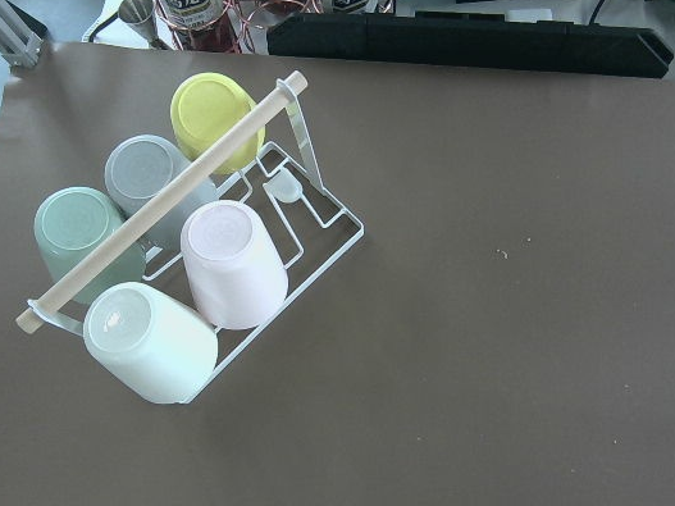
depth at the spot at pixel (123, 286) - 15.4 inches
camera depth of the spot at pixel (328, 447) - 19.7 inches
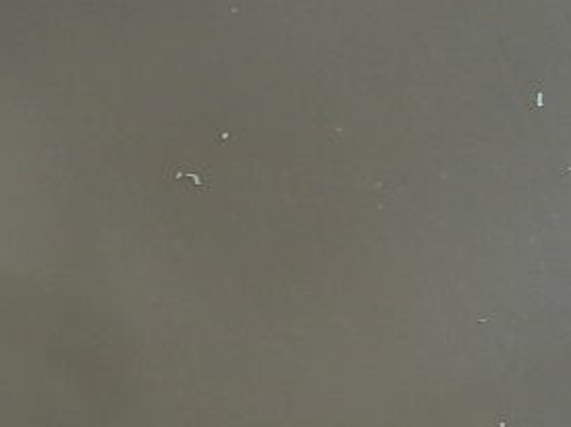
depth at the spot at pixel (237, 208) - 17.5 inches
camera depth of the spot at pixel (385, 380) - 16.4 inches
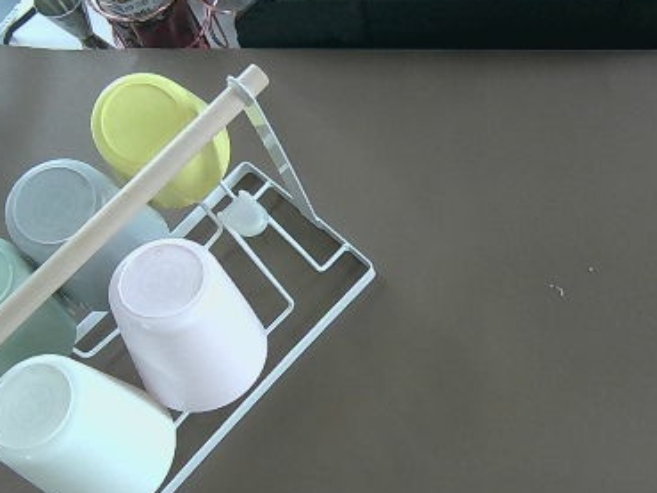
depth at the spot at pixel (563, 9) - 23.2 inches
camera depth of the spot at pixel (332, 390) - 21.7 inches
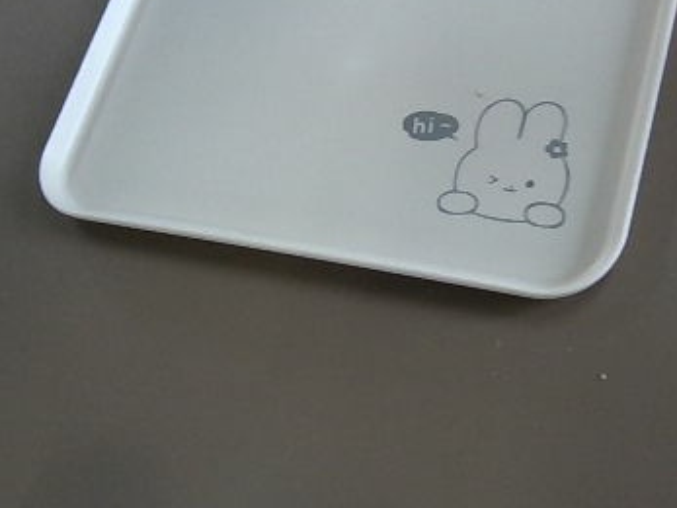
depth at the spot at pixel (498, 141) - 16.6 inches
camera depth of the spot at pixel (545, 43) - 17.0 inches
